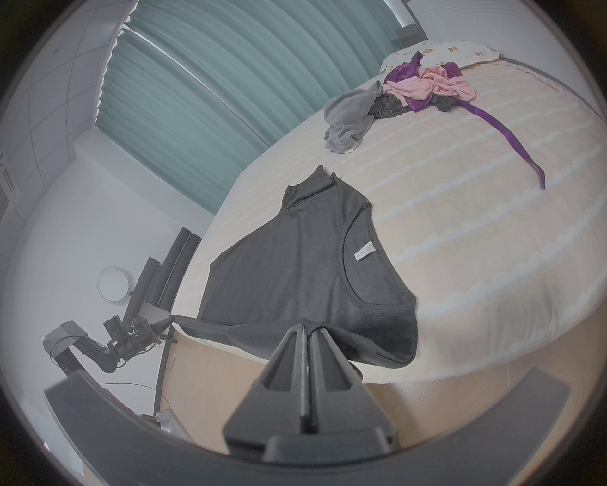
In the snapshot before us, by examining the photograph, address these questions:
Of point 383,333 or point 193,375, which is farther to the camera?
point 193,375

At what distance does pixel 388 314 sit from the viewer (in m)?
0.164

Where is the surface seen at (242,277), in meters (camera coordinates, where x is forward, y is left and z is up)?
(0.415, 0.158, -0.092)

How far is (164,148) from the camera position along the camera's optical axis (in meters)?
1.569

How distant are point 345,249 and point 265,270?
0.195 m

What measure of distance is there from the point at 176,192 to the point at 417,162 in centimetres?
294.2

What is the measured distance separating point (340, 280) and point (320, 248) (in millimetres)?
78

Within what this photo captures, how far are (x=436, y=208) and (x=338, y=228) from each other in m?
0.161

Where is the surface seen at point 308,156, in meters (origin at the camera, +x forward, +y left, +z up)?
(0.577, -0.021, 0.327)

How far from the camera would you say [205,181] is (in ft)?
6.767

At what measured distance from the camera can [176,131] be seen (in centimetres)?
143.0

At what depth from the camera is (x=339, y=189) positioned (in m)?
0.322

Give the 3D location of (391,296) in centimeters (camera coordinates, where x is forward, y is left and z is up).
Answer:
(17.5, -10.6, -6.4)

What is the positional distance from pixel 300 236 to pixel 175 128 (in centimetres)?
228.9

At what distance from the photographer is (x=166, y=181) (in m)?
2.002

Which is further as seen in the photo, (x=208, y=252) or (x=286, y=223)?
(x=208, y=252)

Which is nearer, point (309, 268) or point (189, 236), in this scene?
point (309, 268)

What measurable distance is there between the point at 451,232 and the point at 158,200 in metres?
2.931

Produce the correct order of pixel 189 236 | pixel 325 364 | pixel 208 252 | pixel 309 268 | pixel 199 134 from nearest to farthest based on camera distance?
1. pixel 325 364
2. pixel 309 268
3. pixel 208 252
4. pixel 199 134
5. pixel 189 236

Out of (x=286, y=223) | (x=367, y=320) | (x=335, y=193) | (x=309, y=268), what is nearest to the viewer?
(x=367, y=320)

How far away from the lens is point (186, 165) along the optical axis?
6.006ft

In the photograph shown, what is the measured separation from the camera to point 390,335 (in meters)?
0.152

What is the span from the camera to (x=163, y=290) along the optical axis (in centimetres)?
170.7
